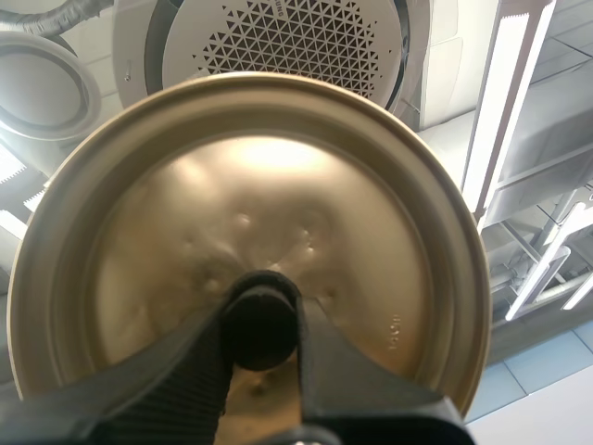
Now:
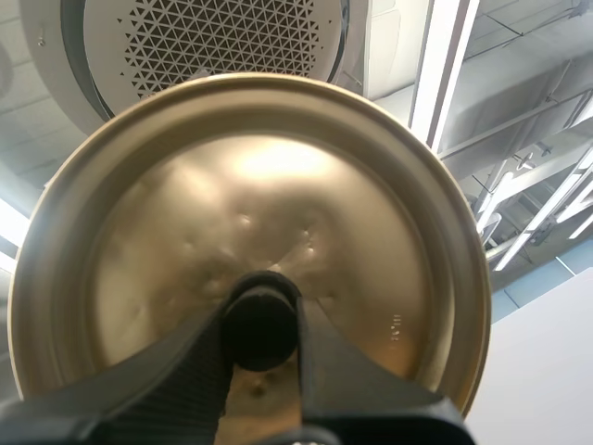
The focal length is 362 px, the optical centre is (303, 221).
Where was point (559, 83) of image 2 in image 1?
out of view
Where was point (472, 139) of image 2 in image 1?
[537, 167]
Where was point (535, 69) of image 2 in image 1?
out of view
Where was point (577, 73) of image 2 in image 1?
out of view
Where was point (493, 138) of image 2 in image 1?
[561, 166]
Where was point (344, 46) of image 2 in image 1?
[403, 74]
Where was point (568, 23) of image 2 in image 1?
out of view
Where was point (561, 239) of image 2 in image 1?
out of view
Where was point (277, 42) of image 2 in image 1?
[337, 71]
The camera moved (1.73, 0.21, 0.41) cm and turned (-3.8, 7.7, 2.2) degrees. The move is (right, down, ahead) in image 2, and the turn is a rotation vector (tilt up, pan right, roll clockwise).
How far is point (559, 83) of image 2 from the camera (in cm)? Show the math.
In image 1: out of view, so can't triangulate
Estimated depth ≈ 260.5 cm
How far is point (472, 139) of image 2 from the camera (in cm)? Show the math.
In image 1: (537, 167)
Lens distortion: small
Without the rotation = (537, 167) rotated by (3.8, -7.7, -2.2) degrees = (473, 139)
Disparity in x = 473 - 472 = 1 px, too small to triangulate
Estimated depth ≈ 255.5 cm
